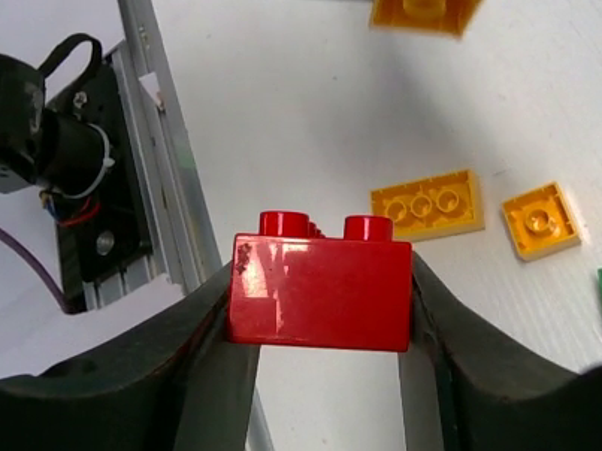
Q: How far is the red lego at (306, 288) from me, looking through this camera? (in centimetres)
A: 10.6
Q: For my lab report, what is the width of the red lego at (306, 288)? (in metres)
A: 0.020
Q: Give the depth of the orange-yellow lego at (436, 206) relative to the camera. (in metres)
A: 0.343
